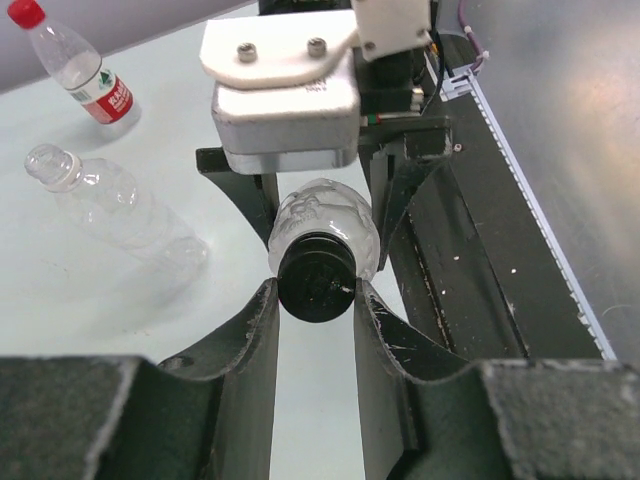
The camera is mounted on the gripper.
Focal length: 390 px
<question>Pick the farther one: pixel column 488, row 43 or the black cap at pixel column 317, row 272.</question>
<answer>Pixel column 488, row 43, it's more distant.</answer>
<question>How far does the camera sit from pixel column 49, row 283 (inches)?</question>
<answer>19.4 inches from the camera.</answer>
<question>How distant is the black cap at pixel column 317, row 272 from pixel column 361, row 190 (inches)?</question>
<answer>About 12.4 inches, straight-line.</answer>
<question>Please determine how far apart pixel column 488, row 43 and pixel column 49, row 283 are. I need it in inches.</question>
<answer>Best guess: 24.9 inches.</answer>
